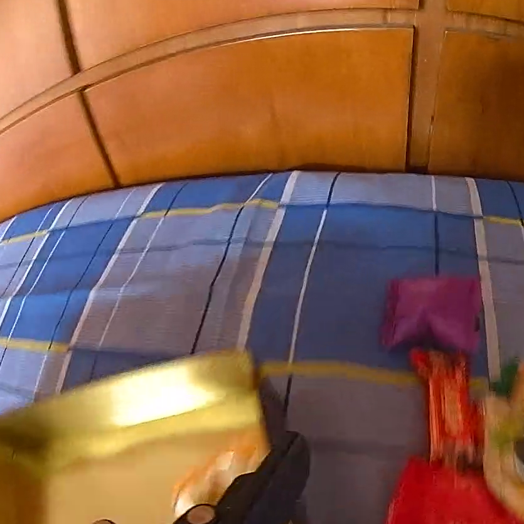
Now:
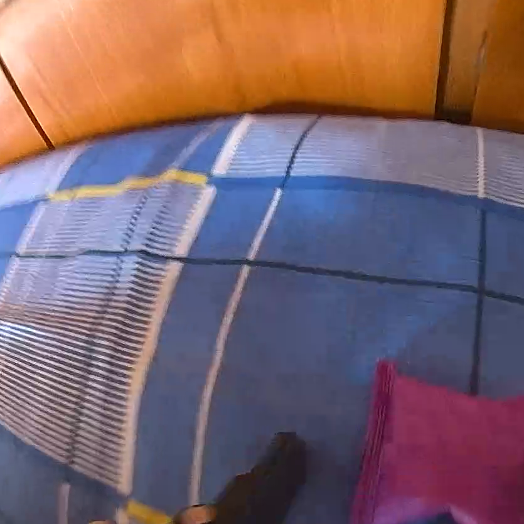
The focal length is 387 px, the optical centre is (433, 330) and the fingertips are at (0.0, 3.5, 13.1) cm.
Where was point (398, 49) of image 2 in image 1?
[380, 128]
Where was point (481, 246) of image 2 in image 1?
[435, 231]
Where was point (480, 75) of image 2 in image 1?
[431, 138]
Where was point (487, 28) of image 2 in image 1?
[433, 112]
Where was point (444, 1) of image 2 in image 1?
[408, 97]
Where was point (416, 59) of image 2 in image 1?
[392, 132]
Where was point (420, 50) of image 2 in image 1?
[394, 127]
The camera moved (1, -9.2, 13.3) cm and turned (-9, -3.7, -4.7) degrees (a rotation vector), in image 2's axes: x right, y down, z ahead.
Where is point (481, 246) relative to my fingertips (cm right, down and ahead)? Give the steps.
Match in image 1: (435, 231)
Lens distortion: small
Without the rotation = (435, 231) rotated by (9, 3.7, 4.7) degrees = (472, 164)
Shift in y = 164 - 246 = -82 px
Pixels from centre = 164 - 330 = -166 px
Depth = (focal length × move down - pixels from centre × move ahead) / shift = (387 × (-9.2) - (-166) × 13.3) / (-82) = (-3560.4 - (-2207.8)) / (-82) = -1352.6 / (-82) = 16.5 cm
Right of the camera = (x - centre x) × depth / focal length = (481 - 433) × 16.5 / 387 = 2.0 cm
Down from the camera = (y - centre y) × depth / focal length = (246 - 330) × 16.5 / 387 = -3.6 cm
Offset = (right, down, depth) - fingertips = (2.0, -3.6, 16.5) - (0.0, 3.5, 13.1) = (2.0, -7.1, 3.4) cm
Would the fingertips close on that exact spot? no
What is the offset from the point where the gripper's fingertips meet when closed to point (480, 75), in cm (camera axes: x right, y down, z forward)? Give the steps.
Match in image 1: (431, 138)
Lens distortion: too large to triangulate
Estimated depth ≈ 19.0 cm
Right of the camera ≈ 2.7 cm
Down from the camera ≈ -15.0 cm
Offset = (right, down, depth) - fingertips = (2.7, -15.0, 19.0) - (0.0, 3.5, 13.1) = (2.7, -18.5, 5.9) cm
Would the fingertips close on that exact spot? no
